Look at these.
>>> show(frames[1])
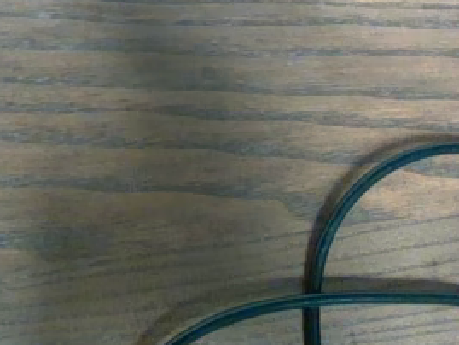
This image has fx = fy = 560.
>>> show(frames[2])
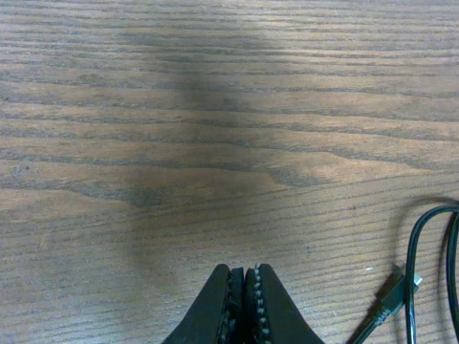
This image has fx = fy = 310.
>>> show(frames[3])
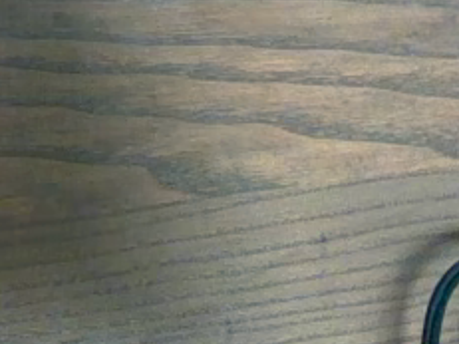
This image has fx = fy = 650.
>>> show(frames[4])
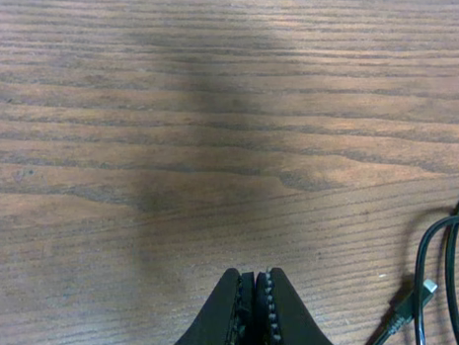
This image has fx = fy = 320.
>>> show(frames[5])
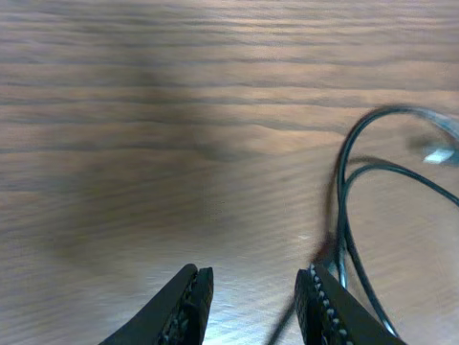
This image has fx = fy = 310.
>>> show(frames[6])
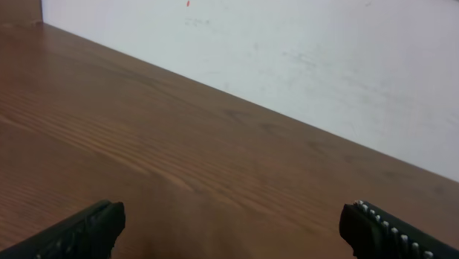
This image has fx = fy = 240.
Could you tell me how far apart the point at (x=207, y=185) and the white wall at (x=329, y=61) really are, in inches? 16.2
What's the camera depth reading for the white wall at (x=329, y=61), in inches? 21.7
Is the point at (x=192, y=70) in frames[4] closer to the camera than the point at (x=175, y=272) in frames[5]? No.
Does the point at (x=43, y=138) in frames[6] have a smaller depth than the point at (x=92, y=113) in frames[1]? No.
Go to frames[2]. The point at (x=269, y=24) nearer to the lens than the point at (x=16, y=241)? No.
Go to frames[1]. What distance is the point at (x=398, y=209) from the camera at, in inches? 7.4
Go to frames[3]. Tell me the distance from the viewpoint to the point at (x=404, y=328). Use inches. 7.9
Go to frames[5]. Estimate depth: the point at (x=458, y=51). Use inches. 9.7
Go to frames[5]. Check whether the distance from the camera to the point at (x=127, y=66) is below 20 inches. Yes.
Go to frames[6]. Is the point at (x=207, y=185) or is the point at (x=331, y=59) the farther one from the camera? point at (x=331, y=59)
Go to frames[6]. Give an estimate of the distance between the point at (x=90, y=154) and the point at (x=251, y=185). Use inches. 8.9
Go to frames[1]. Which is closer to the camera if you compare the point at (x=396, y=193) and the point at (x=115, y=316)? point at (x=115, y=316)
